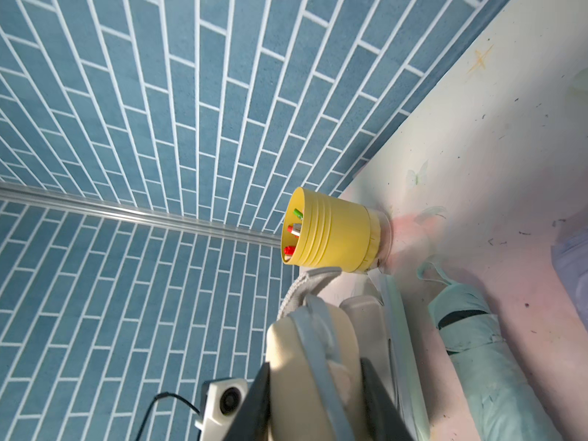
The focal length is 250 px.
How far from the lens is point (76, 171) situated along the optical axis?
0.630 m

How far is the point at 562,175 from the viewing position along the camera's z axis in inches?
7.77

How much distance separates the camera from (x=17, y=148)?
573 mm

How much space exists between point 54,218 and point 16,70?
1.330ft

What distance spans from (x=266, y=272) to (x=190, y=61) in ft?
1.953

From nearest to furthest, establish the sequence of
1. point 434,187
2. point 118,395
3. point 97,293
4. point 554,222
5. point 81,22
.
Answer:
point 554,222 < point 434,187 < point 81,22 < point 118,395 < point 97,293

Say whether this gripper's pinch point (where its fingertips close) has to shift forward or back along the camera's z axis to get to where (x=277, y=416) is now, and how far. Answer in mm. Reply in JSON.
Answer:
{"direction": "back", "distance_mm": 22}

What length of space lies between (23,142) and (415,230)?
30.51 inches

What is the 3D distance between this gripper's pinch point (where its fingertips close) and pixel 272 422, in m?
0.025

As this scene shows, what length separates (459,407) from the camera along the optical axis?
0.240 metres

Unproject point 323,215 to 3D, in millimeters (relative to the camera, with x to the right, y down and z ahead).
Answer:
(45, -7, 359)

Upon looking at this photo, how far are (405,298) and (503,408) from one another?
0.170 metres

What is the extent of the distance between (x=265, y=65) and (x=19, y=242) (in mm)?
737

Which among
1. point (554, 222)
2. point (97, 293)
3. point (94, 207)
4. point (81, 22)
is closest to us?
point (554, 222)

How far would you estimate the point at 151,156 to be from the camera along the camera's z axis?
0.572 m

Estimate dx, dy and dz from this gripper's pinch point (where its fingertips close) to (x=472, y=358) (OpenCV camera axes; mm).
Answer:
(149, 58, 109)

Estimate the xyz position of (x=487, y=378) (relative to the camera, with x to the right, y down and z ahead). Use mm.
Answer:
(159, 121, 189)

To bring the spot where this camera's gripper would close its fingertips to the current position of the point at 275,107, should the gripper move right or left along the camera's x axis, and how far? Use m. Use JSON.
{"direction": "left", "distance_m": 0.038}

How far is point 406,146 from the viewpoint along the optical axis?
1.327 ft

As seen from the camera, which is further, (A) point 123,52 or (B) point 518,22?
(A) point 123,52

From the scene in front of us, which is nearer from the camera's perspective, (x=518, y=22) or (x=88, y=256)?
(x=518, y=22)

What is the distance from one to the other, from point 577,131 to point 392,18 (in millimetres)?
248

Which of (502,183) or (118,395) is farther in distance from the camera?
(118,395)

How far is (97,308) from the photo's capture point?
2.143ft

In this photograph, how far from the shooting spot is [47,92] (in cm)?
45.5

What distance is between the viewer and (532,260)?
8.10 inches

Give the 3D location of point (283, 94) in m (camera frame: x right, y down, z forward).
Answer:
(-0.016, -0.199, 0.431)
